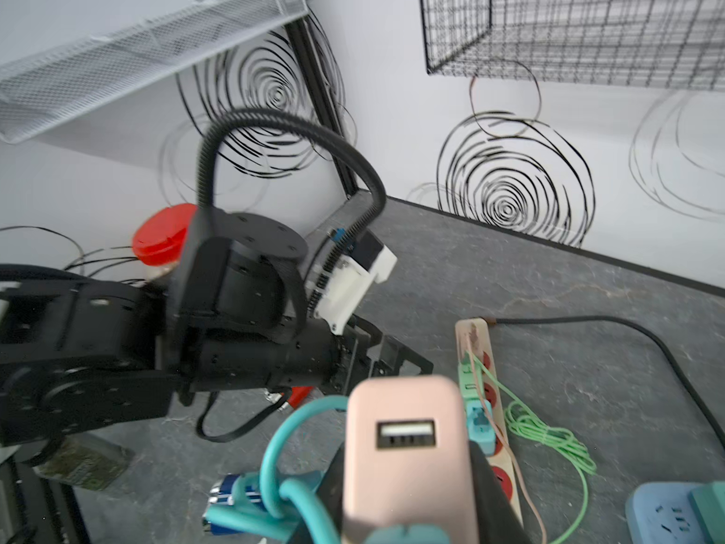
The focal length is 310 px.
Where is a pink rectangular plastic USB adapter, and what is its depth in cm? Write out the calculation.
Position in the image: (407, 467)
Opposite edges: (345, 467), (470, 467)
Apparent span = 470 - 345 = 125 px
True span ≈ 2.7 cm
Depth = focal length × true span / apparent span = 310 × 2.7 / 125 = 6.7 cm
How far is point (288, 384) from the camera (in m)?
0.259
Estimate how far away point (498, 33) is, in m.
0.439
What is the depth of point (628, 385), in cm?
39.2
